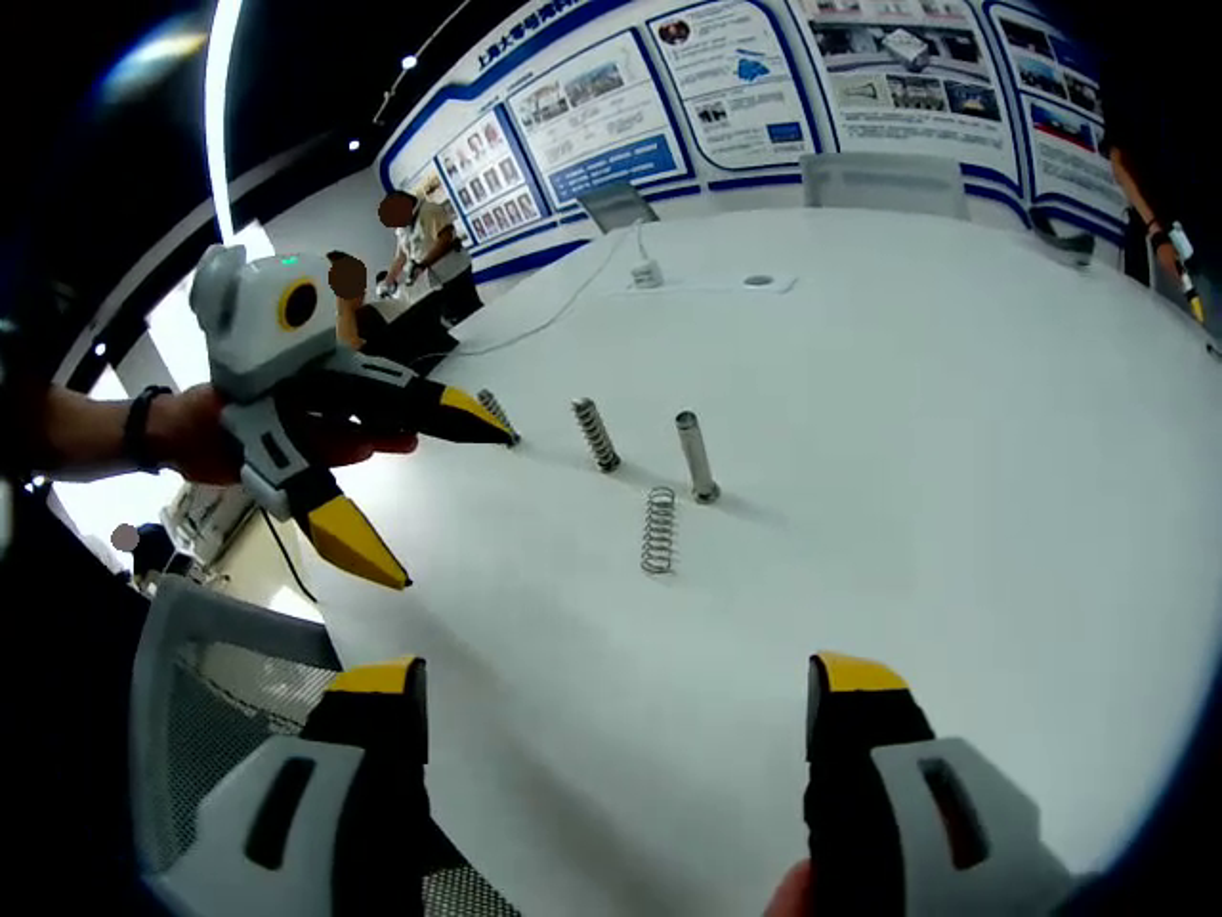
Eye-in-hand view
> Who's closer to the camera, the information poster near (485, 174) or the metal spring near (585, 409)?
the metal spring
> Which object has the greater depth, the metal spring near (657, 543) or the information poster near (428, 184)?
the information poster
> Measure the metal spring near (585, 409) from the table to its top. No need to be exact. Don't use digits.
fifty-three millimetres
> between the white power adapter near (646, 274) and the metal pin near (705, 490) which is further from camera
the white power adapter
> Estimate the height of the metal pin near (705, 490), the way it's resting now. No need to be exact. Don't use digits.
fifty-five millimetres
